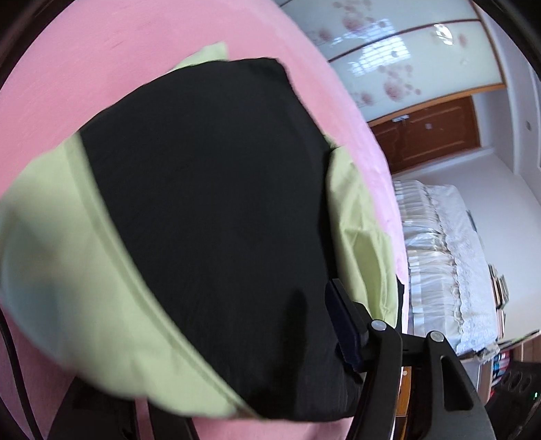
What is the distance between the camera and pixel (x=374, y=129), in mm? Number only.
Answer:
2361
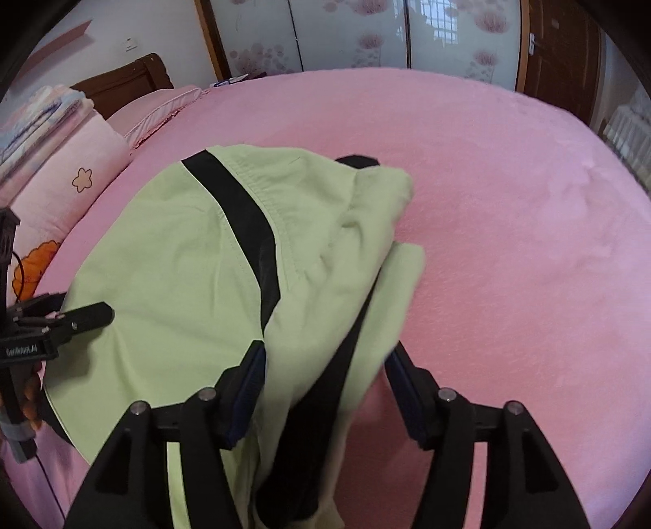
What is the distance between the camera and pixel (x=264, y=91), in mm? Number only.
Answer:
619
